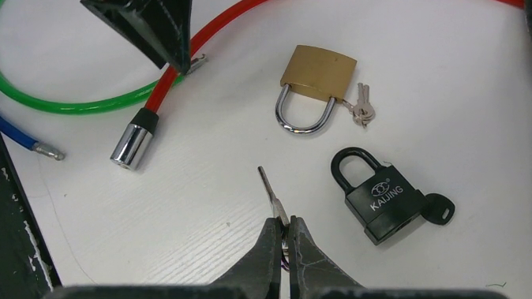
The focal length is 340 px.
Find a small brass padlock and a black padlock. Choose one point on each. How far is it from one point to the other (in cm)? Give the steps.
Small brass padlock: at (320, 69), depth ≈ 34.6 cm
Black padlock: at (386, 203), depth ≈ 28.1 cm
Offset in the image plane ≈ 14.1 cm
Depth offset = 34.6 − 28.1 = 6.5 cm
Total distance = √(offset in the image plane² + depth offset²) = √(14.1² + 6.5²) = 15.5 cm
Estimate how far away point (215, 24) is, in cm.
37.8
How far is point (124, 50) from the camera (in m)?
0.39
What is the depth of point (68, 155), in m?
0.35
